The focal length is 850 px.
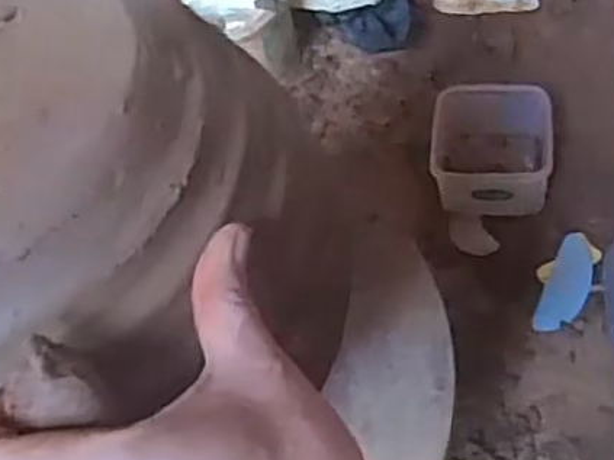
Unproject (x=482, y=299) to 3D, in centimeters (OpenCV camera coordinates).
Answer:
(18.6, 7.3, 88.1)

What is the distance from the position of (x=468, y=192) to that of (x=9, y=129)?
0.628 m

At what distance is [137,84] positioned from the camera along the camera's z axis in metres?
0.330

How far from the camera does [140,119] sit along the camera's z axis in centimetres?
32.7

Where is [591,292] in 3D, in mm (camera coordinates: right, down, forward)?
(302, 68, 868)

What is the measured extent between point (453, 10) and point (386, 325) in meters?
0.649

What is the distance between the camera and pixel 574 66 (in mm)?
1006

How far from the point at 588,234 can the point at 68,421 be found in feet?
2.409

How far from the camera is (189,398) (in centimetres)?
30.8

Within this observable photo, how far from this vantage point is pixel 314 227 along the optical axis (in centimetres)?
45.7

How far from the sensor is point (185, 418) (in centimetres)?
29.9

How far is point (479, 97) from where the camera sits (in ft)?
3.102

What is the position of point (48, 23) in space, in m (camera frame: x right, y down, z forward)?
(-0.096, -0.081, 0.351)

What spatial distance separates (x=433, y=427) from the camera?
0.572 metres

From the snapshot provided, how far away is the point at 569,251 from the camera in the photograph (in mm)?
886

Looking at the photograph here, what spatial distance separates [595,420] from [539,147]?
0.316 m
